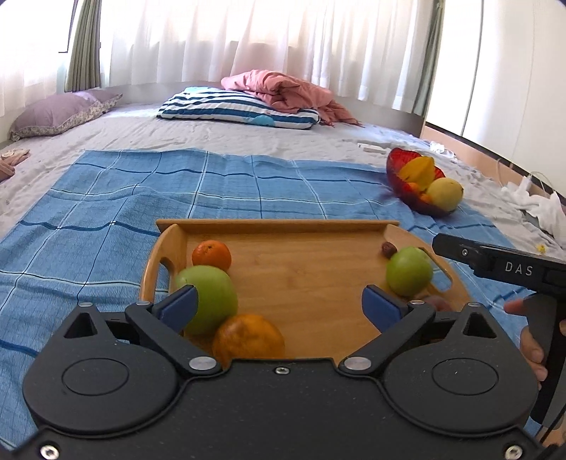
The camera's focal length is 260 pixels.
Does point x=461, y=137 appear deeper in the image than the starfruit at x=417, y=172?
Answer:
Yep.
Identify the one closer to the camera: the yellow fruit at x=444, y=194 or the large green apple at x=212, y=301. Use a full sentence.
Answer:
Out of the yellow fruit at x=444, y=194 and the large green apple at x=212, y=301, closest to the camera is the large green apple.
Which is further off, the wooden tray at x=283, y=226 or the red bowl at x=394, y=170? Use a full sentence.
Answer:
In terms of distance to the camera, between the wooden tray at x=283, y=226 and the red bowl at x=394, y=170 the larger belongs to the red bowl.
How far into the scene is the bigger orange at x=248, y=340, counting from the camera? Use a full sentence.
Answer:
The bigger orange at x=248, y=340 lies at roughly 169 millimetres from the camera.
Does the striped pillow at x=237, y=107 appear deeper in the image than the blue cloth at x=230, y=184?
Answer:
Yep.
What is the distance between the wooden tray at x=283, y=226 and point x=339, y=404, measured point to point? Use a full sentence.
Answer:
The distance of the wooden tray at x=283, y=226 from point x=339, y=404 is about 325 millimetres.
